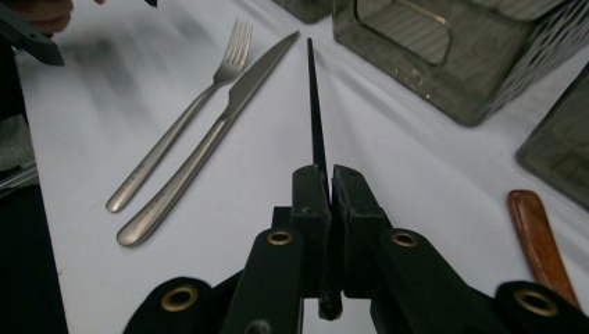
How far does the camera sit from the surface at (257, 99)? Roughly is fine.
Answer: About 25 centimeters
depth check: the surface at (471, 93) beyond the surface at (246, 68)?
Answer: No
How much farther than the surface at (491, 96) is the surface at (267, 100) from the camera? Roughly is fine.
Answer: About 6 centimeters
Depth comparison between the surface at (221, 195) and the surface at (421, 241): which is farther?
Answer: The surface at (221, 195)
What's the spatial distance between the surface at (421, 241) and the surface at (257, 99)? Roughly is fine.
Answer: About 20 centimeters
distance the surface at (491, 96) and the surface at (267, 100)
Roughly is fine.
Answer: About 15 centimeters
